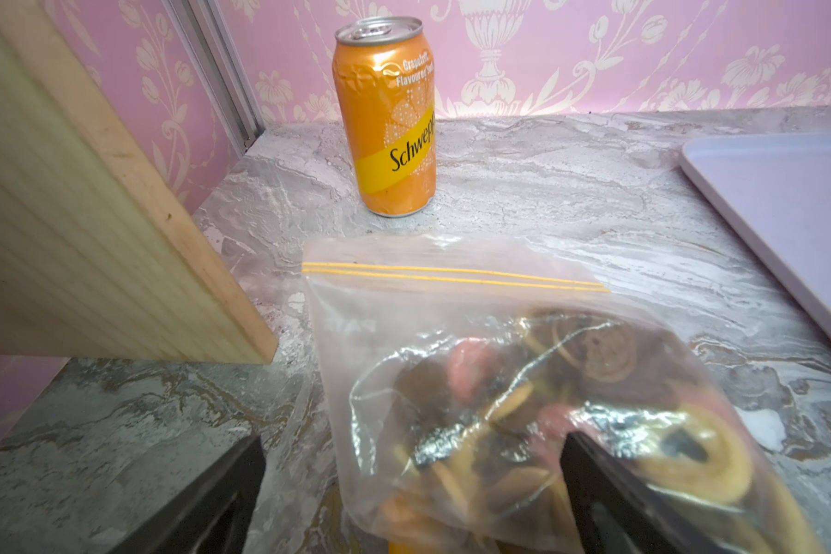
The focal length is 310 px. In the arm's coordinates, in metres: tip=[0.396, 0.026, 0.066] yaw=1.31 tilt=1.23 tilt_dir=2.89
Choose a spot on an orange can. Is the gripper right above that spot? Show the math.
Orange can: pixel (387, 120)
Where the gripper would land: (420, 490)
Gap right in the picture ≈ -0.015 m
Gap up in the picture ≈ 0.169 m
Picture right, in the arm's axes = (cos(yaw), sin(yaw)) = (cos(1.31), sin(1.31)) = (0.258, 0.966)
Picture up, in the arm's axes = (-sin(yaw), cos(yaw)) = (-0.966, 0.258)
Move = gap right * picture right + gap up * picture up = -0.015 * (0.258, 0.966) + 0.169 * (-0.966, 0.258) = (-0.167, 0.029) m
Goal = tip + move = (0.396, 0.026) + (-0.167, 0.029) = (0.229, 0.055) m
Distance to move = sqrt((-0.167)^2 + 0.029^2) = 0.169 m
Lined up (within 0.02 m)? 0.169 >= 0.02, so no
